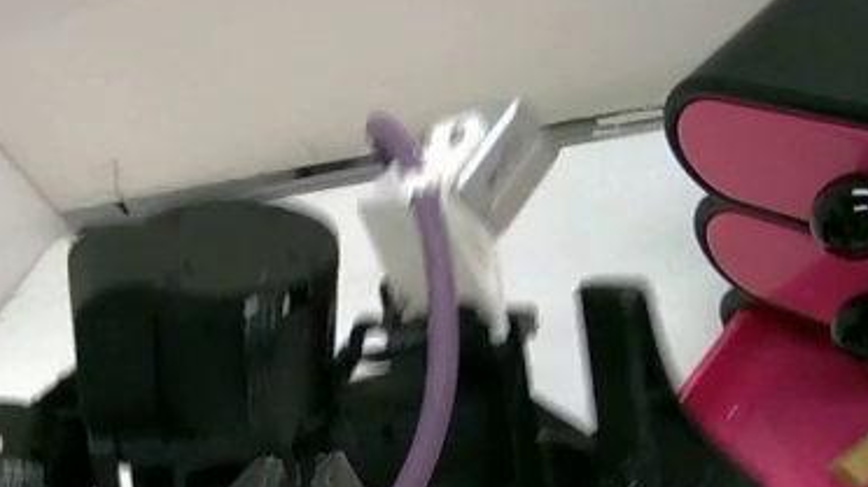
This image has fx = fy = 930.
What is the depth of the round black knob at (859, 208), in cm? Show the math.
Physical size ≈ 2.8 cm
Endpoints: (859, 173), (859, 257)
Size in the image = 257 - 173 = 84 px
Depth = focal length × physical size / size in the image = 930 × 2.8 / 84 = 31.0 cm
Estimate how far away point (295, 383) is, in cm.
23.6
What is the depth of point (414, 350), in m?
0.283
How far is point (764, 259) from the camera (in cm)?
39.2
